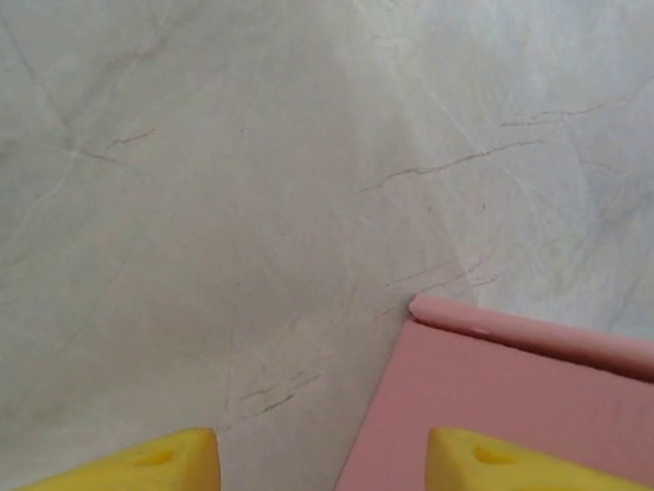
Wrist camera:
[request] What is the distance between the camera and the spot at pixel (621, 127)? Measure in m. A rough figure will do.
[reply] about 0.20 metres
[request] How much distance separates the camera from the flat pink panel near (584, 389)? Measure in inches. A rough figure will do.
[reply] about 4 inches
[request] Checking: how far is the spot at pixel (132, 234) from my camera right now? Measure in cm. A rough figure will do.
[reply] about 11 centimetres
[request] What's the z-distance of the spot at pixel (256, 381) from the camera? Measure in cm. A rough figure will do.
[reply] about 13 centimetres
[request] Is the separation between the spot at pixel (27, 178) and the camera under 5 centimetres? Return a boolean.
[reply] false
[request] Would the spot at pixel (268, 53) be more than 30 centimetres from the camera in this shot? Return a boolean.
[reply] false
